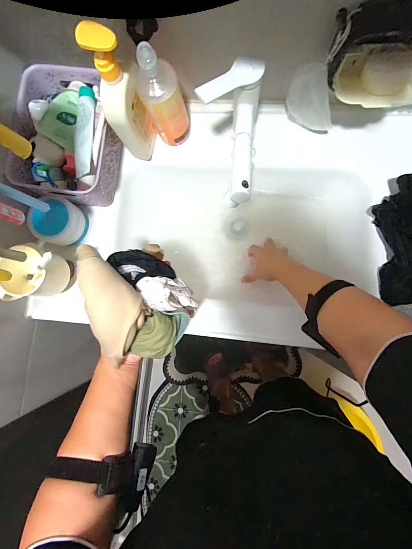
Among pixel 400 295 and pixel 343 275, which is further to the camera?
pixel 343 275

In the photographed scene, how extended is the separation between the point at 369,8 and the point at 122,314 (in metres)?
0.503

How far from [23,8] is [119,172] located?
28.4 cm

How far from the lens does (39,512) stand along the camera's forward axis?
0.887ft

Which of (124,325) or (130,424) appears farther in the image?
(130,424)

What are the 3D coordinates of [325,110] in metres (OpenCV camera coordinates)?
(0.213, -0.292, 0.455)

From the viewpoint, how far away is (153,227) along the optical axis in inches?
23.86

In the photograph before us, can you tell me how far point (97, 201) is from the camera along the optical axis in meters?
0.505

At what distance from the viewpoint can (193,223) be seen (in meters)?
0.624

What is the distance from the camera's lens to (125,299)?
0.287m

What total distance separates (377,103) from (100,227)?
0.541 m

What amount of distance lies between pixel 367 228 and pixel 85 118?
0.576 meters

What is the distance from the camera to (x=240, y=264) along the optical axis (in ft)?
2.005

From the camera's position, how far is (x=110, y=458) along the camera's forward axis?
307mm

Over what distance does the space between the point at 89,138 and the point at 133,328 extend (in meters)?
0.372

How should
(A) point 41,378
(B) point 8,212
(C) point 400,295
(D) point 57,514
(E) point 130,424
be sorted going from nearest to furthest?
(D) point 57,514
(B) point 8,212
(C) point 400,295
(A) point 41,378
(E) point 130,424

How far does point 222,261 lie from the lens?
0.620 m

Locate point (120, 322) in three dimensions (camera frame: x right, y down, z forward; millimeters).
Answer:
(-96, 53, 285)

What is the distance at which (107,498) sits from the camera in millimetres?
289

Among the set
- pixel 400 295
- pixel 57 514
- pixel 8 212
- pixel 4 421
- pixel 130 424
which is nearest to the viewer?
pixel 57 514

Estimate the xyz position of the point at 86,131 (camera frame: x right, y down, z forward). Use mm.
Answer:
(-215, -260, 462)

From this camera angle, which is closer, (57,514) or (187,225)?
(57,514)

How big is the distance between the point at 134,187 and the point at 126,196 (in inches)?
1.04
